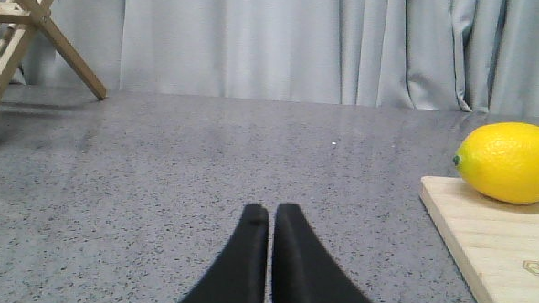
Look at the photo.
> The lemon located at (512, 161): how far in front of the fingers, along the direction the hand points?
8.1 in in the pointing direction.
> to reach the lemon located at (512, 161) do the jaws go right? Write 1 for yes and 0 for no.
1
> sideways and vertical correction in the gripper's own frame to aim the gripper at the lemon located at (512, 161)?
Go 7.2 in right and 3.4 in down.
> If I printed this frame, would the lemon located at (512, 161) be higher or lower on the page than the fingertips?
In the frame, the lemon located at (512, 161) appears higher than the fingertips.
